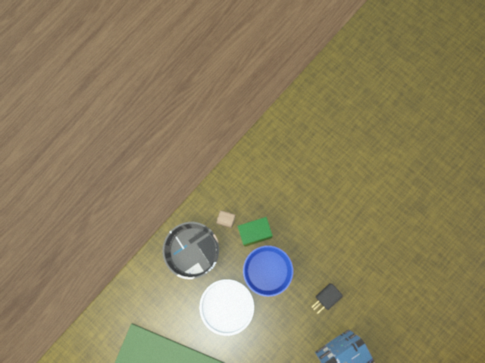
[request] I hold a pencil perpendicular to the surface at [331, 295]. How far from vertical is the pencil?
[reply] 0 degrees
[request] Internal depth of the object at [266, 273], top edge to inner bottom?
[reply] 6.1 cm
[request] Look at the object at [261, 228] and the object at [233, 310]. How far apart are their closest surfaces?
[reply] 6.0 cm
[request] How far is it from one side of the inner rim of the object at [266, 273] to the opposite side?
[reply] 7.5 cm
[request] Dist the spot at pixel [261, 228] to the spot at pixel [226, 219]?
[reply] 8.2 cm
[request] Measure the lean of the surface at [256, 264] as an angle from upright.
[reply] 90 degrees
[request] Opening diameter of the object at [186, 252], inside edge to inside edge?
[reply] 9.0 cm
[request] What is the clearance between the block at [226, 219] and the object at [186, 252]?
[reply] 1.6 cm
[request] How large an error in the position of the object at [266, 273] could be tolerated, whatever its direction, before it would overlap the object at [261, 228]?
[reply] 1.1 cm
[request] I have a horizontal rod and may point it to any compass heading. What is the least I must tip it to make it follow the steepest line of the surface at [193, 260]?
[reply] 0 degrees
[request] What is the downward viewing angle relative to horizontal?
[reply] 80 degrees
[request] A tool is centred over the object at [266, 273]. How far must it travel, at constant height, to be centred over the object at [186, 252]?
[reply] 13.3 cm
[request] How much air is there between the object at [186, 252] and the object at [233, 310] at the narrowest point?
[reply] 2.0 cm
